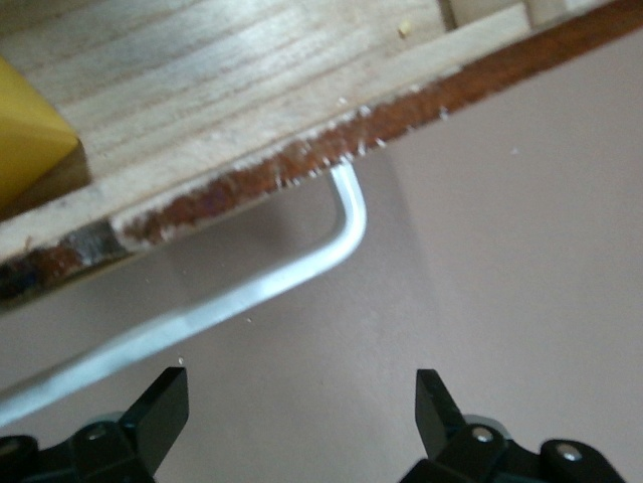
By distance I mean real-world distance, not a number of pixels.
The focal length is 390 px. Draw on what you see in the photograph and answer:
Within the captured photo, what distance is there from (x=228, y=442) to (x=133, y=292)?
0.131 m

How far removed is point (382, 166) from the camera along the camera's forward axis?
28.1 centimetres

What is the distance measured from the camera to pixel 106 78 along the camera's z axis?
0.567 feet

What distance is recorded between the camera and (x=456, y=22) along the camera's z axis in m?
0.157

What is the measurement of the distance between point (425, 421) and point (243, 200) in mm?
103

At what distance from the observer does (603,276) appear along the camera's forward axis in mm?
332

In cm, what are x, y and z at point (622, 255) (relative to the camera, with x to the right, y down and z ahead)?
(25.7, 0.8, 33.3)

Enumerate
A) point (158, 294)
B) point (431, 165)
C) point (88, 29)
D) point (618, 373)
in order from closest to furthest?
point (88, 29), point (158, 294), point (431, 165), point (618, 373)

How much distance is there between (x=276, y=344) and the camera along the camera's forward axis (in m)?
0.284

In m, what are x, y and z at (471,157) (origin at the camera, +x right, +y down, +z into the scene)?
(0.111, -0.067, 0.293)

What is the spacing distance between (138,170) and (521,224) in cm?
29.2

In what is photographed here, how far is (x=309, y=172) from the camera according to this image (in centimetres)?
8.7

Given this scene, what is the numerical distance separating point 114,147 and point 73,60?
0.041 metres

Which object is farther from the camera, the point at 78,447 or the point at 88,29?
the point at 88,29

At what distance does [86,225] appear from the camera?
0.288 feet

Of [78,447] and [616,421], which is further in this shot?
[616,421]

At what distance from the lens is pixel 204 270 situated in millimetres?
267
